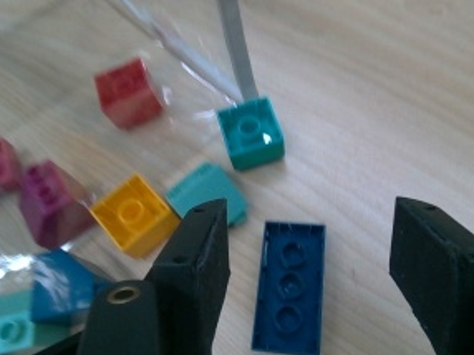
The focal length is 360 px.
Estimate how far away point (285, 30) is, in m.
0.261
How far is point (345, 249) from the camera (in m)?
0.195
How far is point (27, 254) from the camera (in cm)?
20.4
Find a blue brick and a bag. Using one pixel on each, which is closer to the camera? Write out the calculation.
Blue brick: at (287, 287), depth ~ 17.9 cm
Bag: at (50, 110), depth ~ 24.6 cm
Comparison: 17.9 < 24.6
Closer: blue brick
